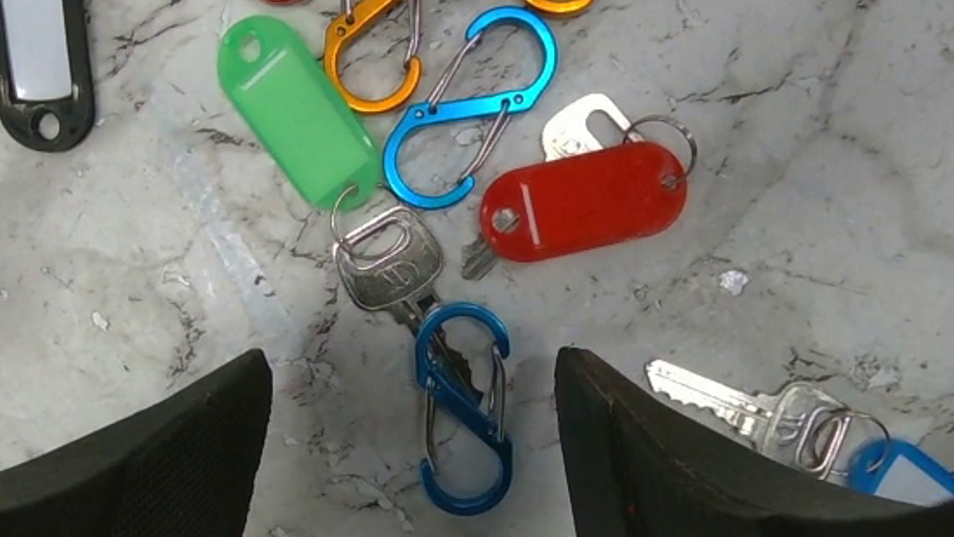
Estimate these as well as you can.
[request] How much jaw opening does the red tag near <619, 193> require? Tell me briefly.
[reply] Width-wise, the red tag near <619, 193> comes in at 0.8 inches.
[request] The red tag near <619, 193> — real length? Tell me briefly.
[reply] The span of the red tag near <619, 193> along its longest direction is 1.9 inches.
